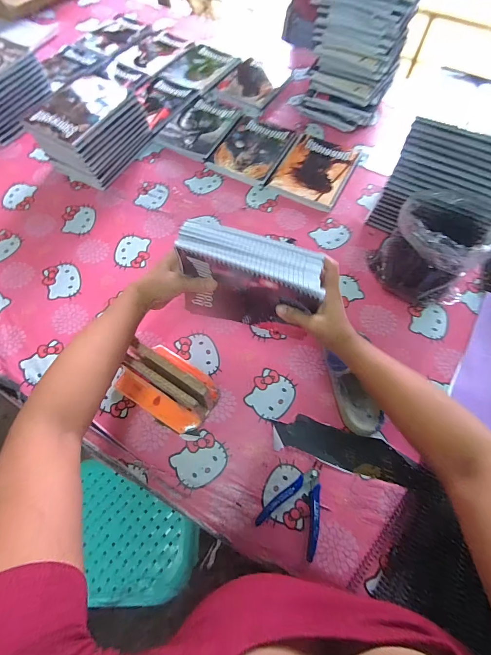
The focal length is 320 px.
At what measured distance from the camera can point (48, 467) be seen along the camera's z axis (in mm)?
283

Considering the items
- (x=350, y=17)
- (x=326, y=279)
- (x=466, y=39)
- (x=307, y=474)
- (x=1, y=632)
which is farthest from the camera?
(x=466, y=39)

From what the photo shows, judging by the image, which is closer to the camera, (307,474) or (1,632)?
(1,632)

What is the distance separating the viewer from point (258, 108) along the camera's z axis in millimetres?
860

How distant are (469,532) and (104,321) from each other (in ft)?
1.363

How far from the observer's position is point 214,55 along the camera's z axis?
3.110ft

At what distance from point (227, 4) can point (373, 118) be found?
52.05 inches

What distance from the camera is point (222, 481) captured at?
0.487m

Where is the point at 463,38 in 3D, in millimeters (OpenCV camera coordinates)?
(854, -1130, 1258)

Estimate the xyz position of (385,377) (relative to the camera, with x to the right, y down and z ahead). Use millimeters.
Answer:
(164, 58, 377)

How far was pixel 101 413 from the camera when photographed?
53.1cm

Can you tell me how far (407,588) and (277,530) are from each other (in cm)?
17.9

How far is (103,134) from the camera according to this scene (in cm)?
68.2

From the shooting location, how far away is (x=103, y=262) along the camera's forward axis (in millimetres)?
664

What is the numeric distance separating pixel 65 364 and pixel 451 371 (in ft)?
1.952

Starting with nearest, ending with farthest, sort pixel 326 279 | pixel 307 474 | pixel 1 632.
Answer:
pixel 1 632 → pixel 326 279 → pixel 307 474

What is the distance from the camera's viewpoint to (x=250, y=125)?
82.0 cm

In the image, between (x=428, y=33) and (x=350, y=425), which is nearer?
(x=350, y=425)

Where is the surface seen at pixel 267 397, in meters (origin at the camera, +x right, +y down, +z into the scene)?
(0.037, 0.118, 0.541)

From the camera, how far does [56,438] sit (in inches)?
12.27

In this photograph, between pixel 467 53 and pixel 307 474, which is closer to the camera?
pixel 307 474

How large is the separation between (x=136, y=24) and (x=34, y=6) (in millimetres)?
329

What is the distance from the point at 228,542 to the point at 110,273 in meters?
0.521
